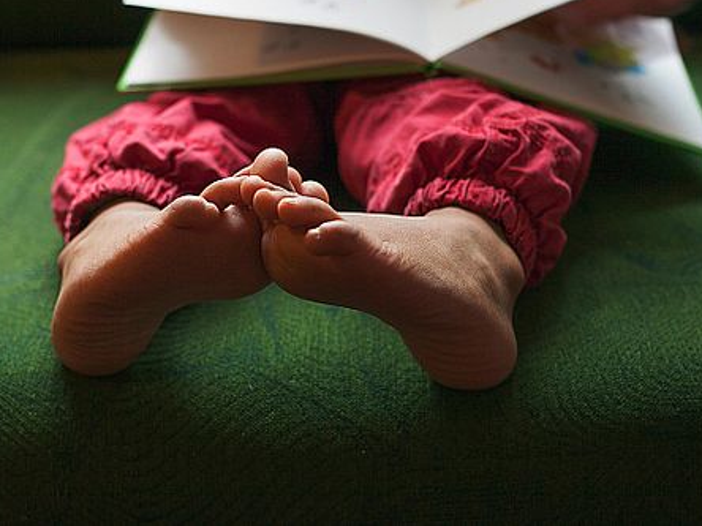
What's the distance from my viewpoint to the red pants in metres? about 0.768 metres
